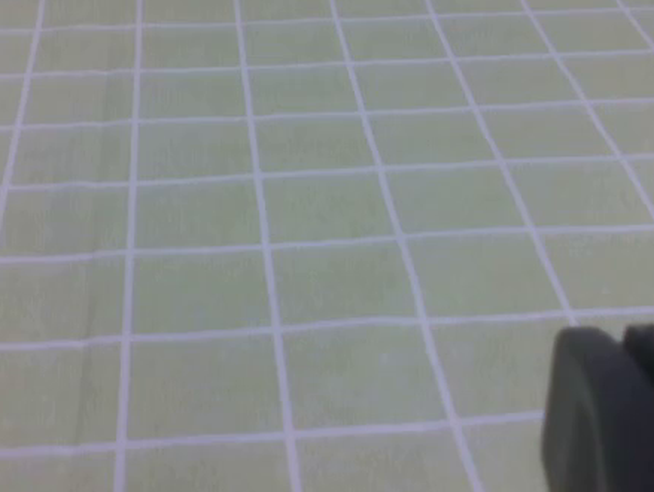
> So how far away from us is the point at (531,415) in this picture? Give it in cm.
28.6 centimeters
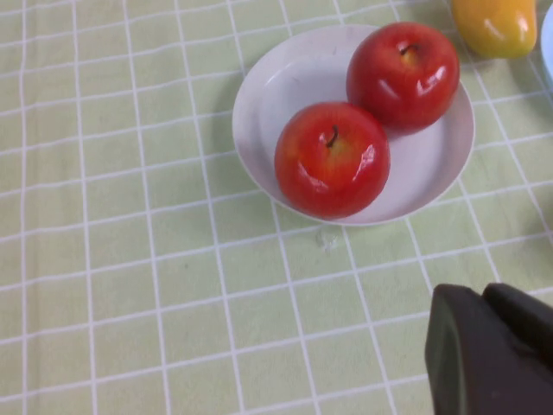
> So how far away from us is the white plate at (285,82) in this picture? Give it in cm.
45.0 centimeters
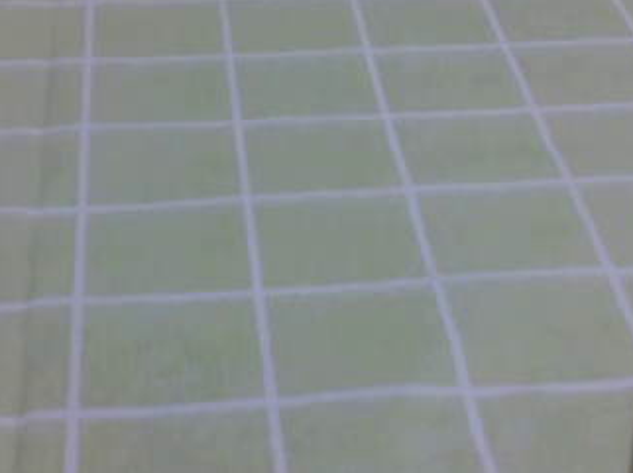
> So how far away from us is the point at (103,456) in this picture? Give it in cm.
28.9 centimeters
